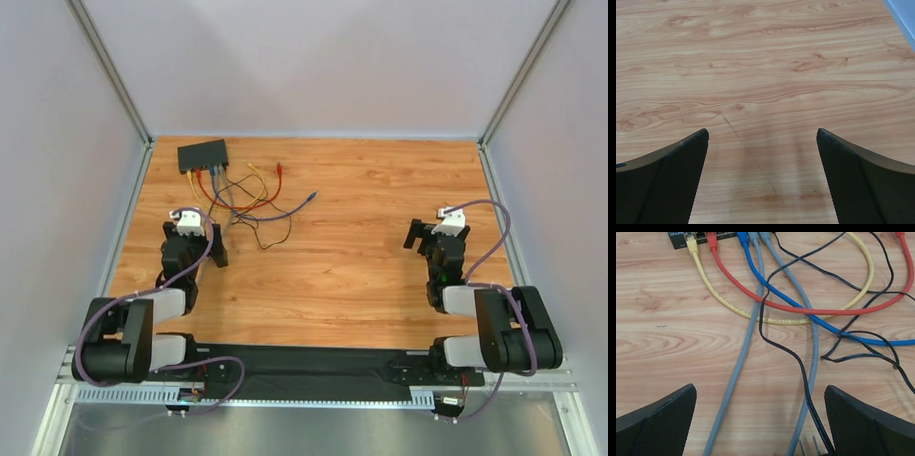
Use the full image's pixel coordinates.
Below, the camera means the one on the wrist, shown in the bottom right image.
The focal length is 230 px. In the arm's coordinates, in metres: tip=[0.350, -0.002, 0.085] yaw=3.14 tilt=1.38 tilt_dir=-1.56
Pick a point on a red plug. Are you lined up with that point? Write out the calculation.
Red plug: pixel (712, 243)
Where the gripper would land if it went straight down: (765, 422)
Error right in the image ≈ -0.072 m
Error up in the image ≈ 0.242 m
Image right, in the arm's axes = (cos(yaw), sin(yaw)) = (cos(3.14), sin(3.14)) = (-1.000, 0.002)
Image up, in the arm's axes = (-sin(yaw), cos(yaw)) = (-0.002, -1.000)
Move = error right × image right + error up × image up = -0.072 × (-1.000, 0.002) + 0.242 × (-0.002, -1.000) = (0.072, -0.242) m
Goal = tip + move = (0.350, -0.002) + (0.072, -0.242) = (0.422, -0.244) m
Length of the move = √(0.072² + (-0.242)²) = 0.252 m
Lined up (within 0.02 m)? 0.252 ≥ 0.02, so no
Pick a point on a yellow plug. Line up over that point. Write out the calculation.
Yellow plug: pixel (691, 245)
Where the gripper would land if it went straight down: (765, 422)
Error right in the image ≈ -0.100 m
Error up in the image ≈ 0.239 m
Image right, in the arm's axes = (cos(yaw), sin(yaw)) = (cos(3.14), sin(3.14)) = (-1.000, 0.002)
Image up, in the arm's axes = (-sin(yaw), cos(yaw)) = (-0.002, -1.000)
Move = error right × image right + error up × image up = -0.100 × (-1.000, 0.002) + 0.239 × (-0.002, -1.000) = (0.100, -0.239) m
Goal = tip + move = (0.350, -0.002) + (0.100, -0.239) = (0.450, -0.241) m
Length of the move = √(0.100² + (-0.239)²) = 0.259 m
Already lined up (within 0.02 m)? 0.259 ≥ 0.02, so no
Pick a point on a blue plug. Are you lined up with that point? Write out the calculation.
Blue plug: pixel (742, 238)
Where the gripper would land if it went straight down: (765, 422)
Error right in the image ≈ -0.031 m
Error up in the image ≈ 0.253 m
Image right, in the arm's axes = (cos(yaw), sin(yaw)) = (cos(3.14), sin(3.14)) = (-1.000, 0.002)
Image up, in the arm's axes = (-sin(yaw), cos(yaw)) = (-0.002, -1.000)
Move = error right × image right + error up × image up = -0.031 × (-1.000, 0.002) + 0.253 × (-0.002, -1.000) = (0.030, -0.253) m
Goal = tip + move = (0.350, -0.002) + (0.030, -0.253) = (0.380, -0.255) m
Length of the move = √(0.030² + (-0.253)²) = 0.255 m
Lined up (within 0.02 m)? 0.255 ≥ 0.02, so no
